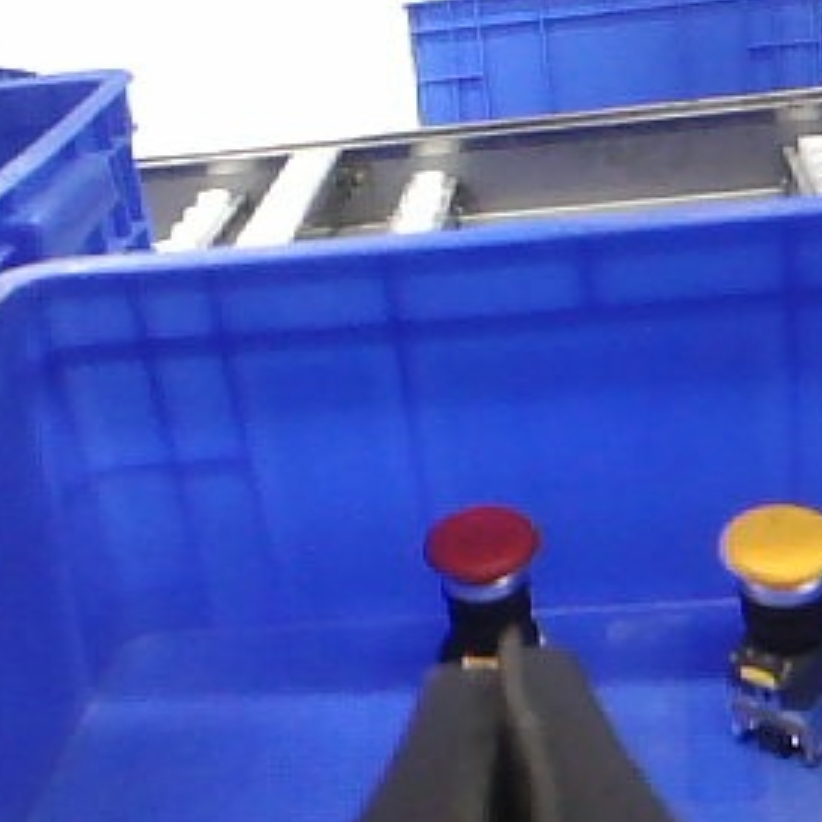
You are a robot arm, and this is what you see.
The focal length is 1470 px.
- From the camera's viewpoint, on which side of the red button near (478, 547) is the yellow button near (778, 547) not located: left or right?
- Left.
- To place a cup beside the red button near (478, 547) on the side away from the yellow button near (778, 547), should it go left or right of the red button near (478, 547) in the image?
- Left.
